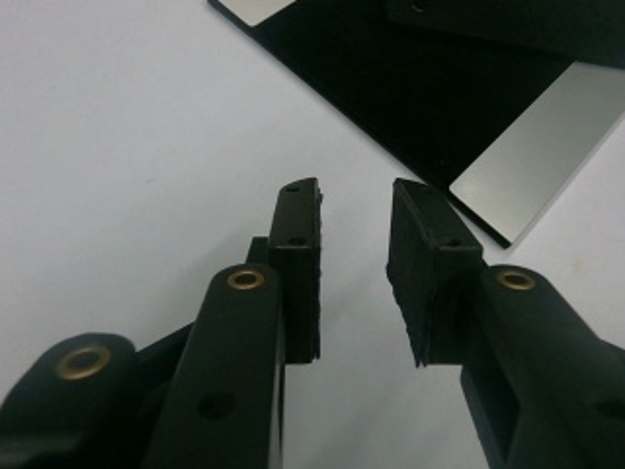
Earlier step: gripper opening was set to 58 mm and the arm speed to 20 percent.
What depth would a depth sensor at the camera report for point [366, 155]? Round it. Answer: About 16 cm
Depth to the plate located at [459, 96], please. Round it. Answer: About 17 cm
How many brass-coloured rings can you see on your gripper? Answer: Three.
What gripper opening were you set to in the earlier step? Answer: 58 mm.
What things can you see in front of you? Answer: I can see my two dark gripper fingers and a flat black object with silver ends.
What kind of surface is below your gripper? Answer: A plain white surface.
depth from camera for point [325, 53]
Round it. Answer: About 18 cm
